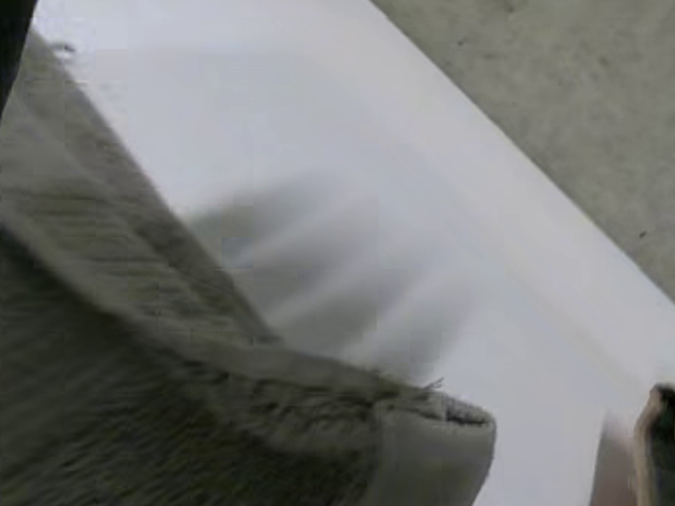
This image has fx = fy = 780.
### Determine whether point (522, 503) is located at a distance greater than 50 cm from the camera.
No

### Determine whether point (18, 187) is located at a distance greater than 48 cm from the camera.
No

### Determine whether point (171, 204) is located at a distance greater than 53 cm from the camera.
No

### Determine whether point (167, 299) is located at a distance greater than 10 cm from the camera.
Yes

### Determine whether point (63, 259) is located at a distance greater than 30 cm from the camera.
No

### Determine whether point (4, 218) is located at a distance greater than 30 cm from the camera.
No

